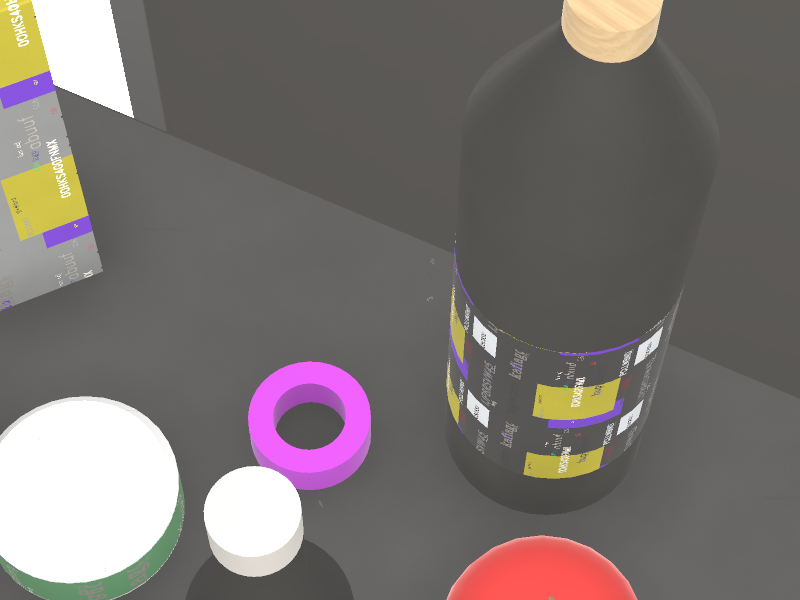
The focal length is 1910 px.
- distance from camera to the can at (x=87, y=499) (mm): 800
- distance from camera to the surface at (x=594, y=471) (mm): 804
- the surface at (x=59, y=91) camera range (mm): 942
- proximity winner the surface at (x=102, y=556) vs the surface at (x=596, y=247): surface at (x=596, y=247)
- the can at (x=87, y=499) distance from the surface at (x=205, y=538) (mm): 58
